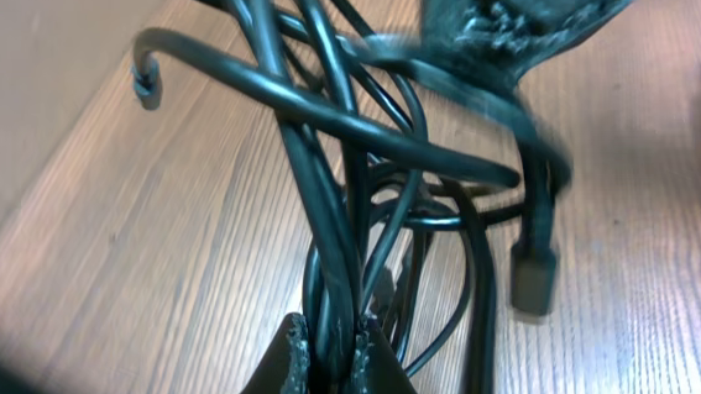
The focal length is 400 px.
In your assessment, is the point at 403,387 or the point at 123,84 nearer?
the point at 403,387

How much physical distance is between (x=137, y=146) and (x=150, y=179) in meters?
0.059

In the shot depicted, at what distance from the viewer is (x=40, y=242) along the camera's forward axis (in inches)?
17.51

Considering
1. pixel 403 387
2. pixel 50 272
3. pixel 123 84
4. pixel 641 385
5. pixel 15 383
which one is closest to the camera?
pixel 403 387

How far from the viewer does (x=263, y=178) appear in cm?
44.7

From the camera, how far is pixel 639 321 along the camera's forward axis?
1.094 feet

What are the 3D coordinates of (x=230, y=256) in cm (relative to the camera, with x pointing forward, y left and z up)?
(40.6, 12.2, -6.0)

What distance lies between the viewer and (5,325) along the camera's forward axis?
40.1 cm

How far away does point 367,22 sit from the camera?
0.546 m

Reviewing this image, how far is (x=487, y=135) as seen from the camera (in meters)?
0.438

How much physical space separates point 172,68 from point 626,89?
56.8 centimetres

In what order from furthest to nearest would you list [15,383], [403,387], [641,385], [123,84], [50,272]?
[123,84] → [50,272] → [15,383] → [641,385] → [403,387]

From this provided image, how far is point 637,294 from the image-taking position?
344 millimetres

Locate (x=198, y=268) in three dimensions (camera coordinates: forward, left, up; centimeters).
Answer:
(40.5, 15.5, -7.3)

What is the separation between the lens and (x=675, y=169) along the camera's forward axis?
0.392 metres

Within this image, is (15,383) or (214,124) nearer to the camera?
(15,383)

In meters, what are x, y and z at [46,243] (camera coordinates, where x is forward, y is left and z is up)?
(0.442, 0.345, -0.054)

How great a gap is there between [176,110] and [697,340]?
0.582 m

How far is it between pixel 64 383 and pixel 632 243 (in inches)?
21.09

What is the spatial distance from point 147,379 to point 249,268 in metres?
0.132

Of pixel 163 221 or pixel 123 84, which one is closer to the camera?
pixel 163 221

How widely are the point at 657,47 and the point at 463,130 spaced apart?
0.250 meters

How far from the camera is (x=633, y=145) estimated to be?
0.410 metres
